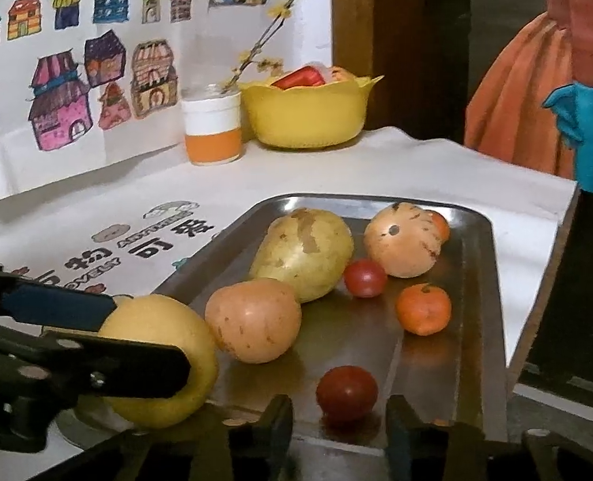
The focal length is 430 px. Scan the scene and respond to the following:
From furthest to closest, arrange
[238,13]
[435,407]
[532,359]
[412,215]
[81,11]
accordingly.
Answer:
[532,359]
[238,13]
[81,11]
[412,215]
[435,407]

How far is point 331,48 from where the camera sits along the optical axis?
2.367 ft

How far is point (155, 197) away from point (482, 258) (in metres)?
0.359

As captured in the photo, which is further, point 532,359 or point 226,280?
point 532,359

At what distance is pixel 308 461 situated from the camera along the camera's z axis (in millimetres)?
153

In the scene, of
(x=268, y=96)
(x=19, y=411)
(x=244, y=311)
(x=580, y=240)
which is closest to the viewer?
(x=19, y=411)

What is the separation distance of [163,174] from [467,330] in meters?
0.461

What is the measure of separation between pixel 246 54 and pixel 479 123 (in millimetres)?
516

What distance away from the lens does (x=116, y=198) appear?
0.491 meters

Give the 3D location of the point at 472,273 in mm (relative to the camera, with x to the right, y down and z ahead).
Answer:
(116, 19, 267)

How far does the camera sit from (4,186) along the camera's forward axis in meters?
0.397

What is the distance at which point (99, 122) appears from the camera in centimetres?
47.8

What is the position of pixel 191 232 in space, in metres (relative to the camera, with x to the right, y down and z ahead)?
(-0.095, -0.009, 0.381)

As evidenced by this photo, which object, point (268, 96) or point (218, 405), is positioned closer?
point (218, 405)

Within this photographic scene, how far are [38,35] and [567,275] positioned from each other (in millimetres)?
1024

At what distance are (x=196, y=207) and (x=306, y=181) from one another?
0.436 ft

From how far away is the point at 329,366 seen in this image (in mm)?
207

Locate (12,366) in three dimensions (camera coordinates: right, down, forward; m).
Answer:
(-0.066, 0.025, 0.080)

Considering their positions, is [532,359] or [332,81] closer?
[332,81]

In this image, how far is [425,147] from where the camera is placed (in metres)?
0.614

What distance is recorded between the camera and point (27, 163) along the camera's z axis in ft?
1.378

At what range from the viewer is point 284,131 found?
59.1 centimetres

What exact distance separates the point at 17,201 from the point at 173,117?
0.805 ft
